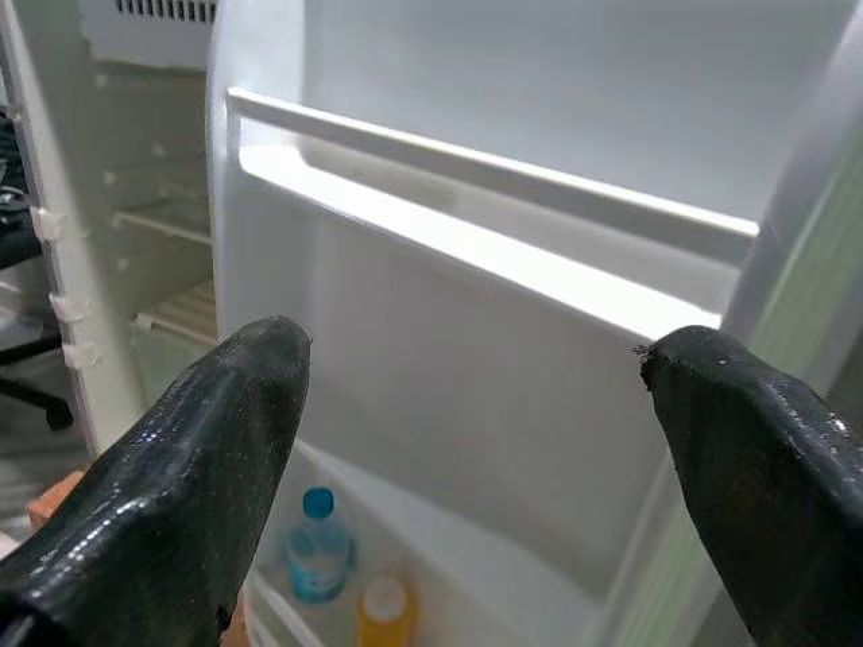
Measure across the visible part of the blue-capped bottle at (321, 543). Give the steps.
Actual size ≈ 7.3 cm
Edge pixels: (283, 559), (351, 532)
Apparent size = √((351 − 283)² + (559 − 532)²) = 73 px
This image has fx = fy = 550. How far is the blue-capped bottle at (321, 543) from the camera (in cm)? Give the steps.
Depth = focal length × actual size / apparent size = 550 × 7.3 / 73 = 55.0 cm
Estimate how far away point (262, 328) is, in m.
0.09
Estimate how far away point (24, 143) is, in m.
0.65
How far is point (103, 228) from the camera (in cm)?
74.7
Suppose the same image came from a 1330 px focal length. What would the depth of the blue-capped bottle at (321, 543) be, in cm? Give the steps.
Depth = focal length × actual size / apparent size = 1330 × 7.3 / 73 = 133.0 cm
